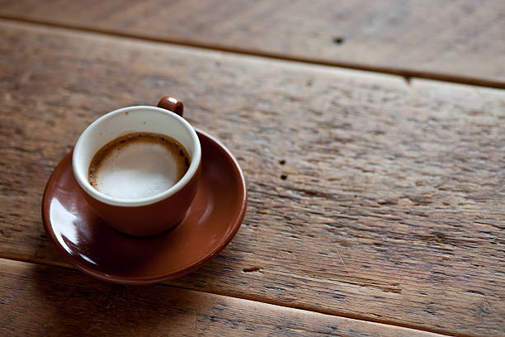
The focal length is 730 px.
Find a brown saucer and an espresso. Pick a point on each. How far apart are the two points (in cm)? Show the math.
Brown saucer: at (148, 252), depth ≈ 39.4 cm
Espresso: at (138, 165), depth ≈ 41.0 cm
Offset in the image plane ≈ 4.7 cm
Depth offset = 41.0 - 39.4 = 1.6 cm
Distance = sqrt(offset in the image plane^2 + depth offset^2) = sqrt(4.7^2 + 1.6^2) = 5.0 cm
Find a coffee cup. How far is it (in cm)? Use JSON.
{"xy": [139, 168], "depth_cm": 40.9}
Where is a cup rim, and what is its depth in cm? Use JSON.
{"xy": [139, 200], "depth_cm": 36.6}
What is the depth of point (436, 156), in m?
0.46
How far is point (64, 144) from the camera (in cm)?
46.2
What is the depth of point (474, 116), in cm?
47.7
